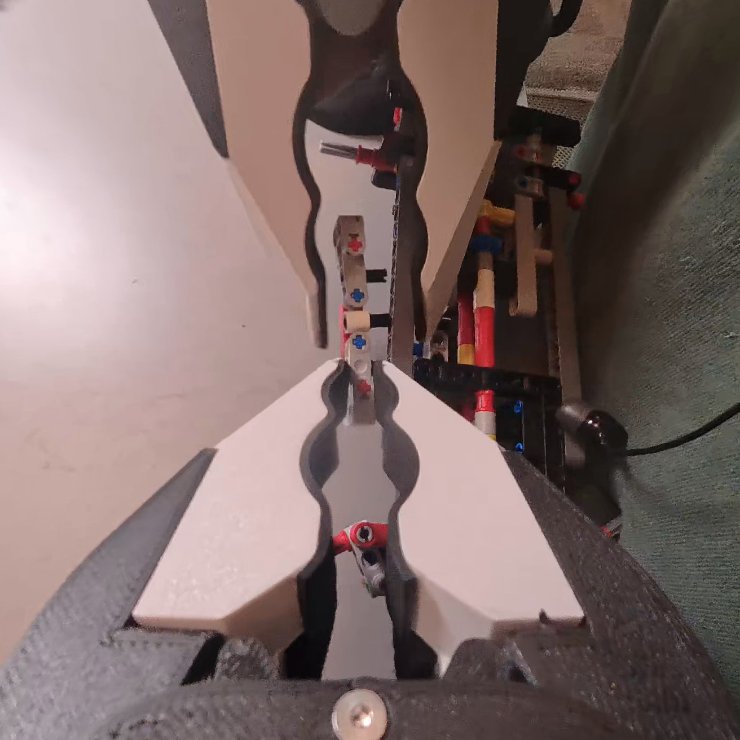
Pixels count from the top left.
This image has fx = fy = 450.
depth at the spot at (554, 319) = 0.18m
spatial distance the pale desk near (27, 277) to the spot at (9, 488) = 0.10m
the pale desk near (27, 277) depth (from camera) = 0.22m
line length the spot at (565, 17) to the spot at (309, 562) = 1.15m
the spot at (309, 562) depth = 0.07m
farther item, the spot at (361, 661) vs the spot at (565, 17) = The spot at (565, 17)
